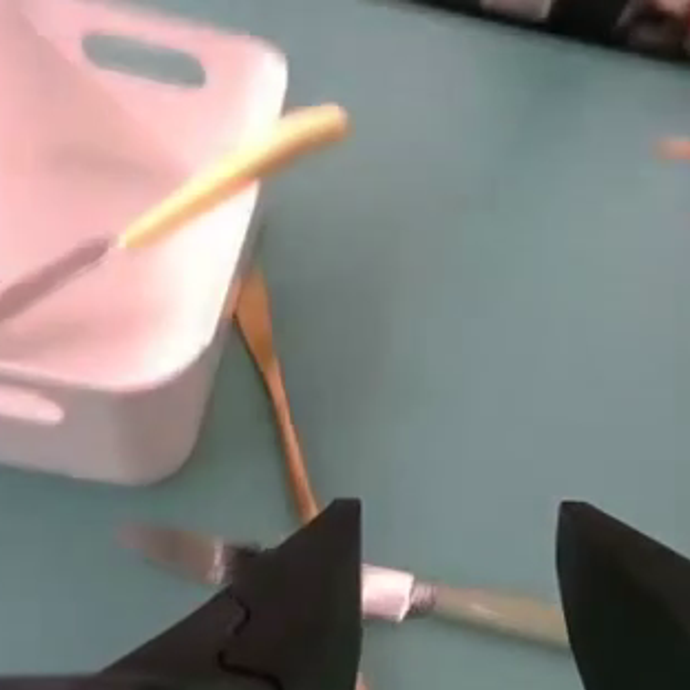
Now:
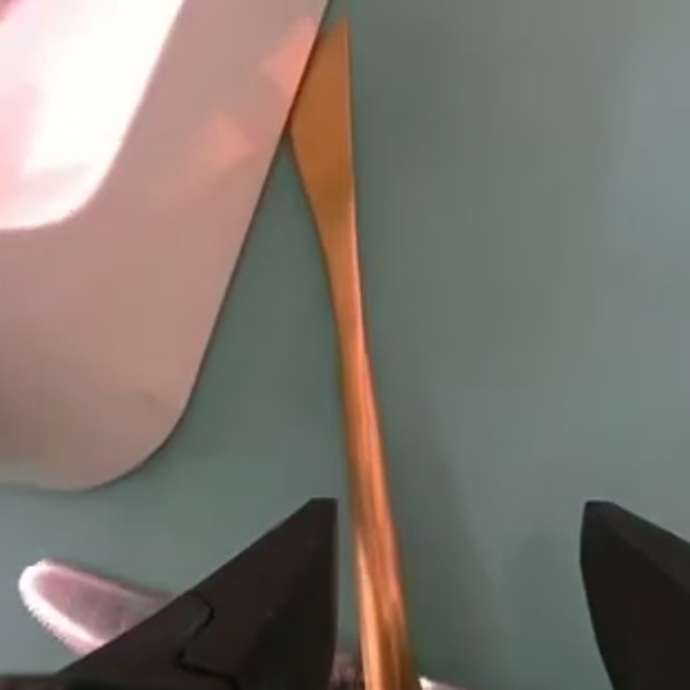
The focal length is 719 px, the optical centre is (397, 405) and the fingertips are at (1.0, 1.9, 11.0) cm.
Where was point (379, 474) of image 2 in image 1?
[307, 484]
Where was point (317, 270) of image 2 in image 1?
[255, 381]
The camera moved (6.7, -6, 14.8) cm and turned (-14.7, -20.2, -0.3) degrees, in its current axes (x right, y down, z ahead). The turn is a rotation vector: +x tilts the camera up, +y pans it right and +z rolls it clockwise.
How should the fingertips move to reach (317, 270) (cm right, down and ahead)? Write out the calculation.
Same point in image 1: (255, 381)
Lens distortion: small
With the camera's turn undone = (255, 381) rotated by (14.7, 20.2, 0.3) degrees = (513, 189)
Parallax in x = 513 - 317 = 196 px
Pixels from centre = 513 - 397 = 116 px
Depth = (focal length * move right - pixels from centre * move ahead) / parallax = (719 * 6.7 - 116 * 14.8) / 196 = (4817.3 - 1716.8) / 196 = 3100.5 / 196 = 15.8 cm
Right of the camera = (x - centre x) * depth / focal length = (317 - 397) * 15.8 / 719 = -1.8 cm
Down from the camera = (y - centre y) * depth / focal length = (270 - 405) * 15.8 / 719 = -3.0 cm
Offset = (right, down, depth) - fingertips = (-1.8, -3.0, 15.8) - (1.0, 1.9, 11.0) = (-2.8, -4.9, 4.8) cm
If I closed now, would that point be between the fingertips? no
